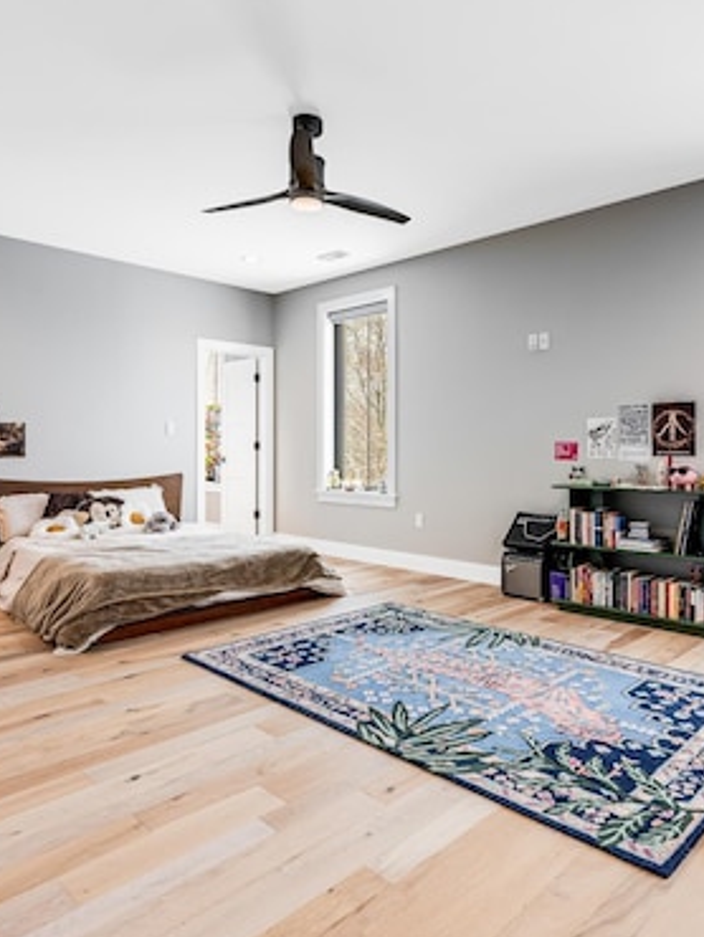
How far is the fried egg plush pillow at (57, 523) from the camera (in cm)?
498.0
